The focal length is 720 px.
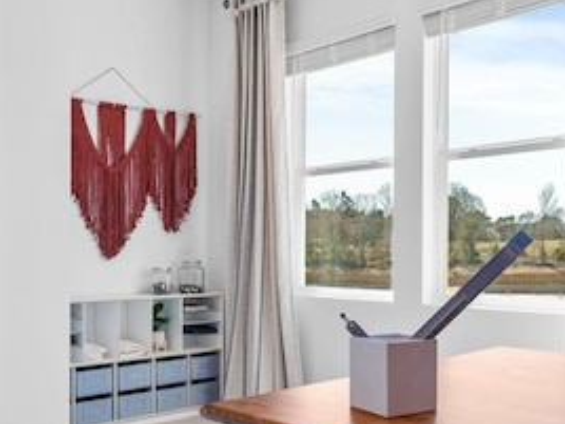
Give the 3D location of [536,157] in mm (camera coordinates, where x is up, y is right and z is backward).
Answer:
(258, 1216, -3390)

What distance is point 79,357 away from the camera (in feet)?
13.4

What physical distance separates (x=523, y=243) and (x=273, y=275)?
3.32 metres

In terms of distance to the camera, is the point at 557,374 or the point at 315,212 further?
the point at 315,212

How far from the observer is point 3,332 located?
9.86 feet

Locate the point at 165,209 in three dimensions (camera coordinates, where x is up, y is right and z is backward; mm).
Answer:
(4, -747, -4754)

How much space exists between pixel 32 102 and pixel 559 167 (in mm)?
2353

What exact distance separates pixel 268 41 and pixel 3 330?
235cm

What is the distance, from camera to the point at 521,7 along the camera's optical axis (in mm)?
3333

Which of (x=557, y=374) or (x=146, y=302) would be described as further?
(x=146, y=302)

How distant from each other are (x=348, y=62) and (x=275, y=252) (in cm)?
120

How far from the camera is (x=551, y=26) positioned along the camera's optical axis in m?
3.35

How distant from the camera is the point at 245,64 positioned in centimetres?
458

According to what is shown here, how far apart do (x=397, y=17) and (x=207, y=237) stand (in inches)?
77.3

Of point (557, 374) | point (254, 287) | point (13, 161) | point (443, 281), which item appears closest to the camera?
point (557, 374)

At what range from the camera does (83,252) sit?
441cm

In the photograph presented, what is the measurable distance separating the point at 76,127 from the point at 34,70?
124 cm

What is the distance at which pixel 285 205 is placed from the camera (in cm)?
437

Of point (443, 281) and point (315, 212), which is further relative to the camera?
point (315, 212)

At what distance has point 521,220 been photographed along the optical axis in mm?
3442

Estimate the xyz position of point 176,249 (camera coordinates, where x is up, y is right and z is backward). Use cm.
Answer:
(-26, -69, -484)

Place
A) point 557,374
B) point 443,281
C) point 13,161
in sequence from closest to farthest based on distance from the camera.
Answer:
1. point 557,374
2. point 13,161
3. point 443,281

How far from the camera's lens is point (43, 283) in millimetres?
3136
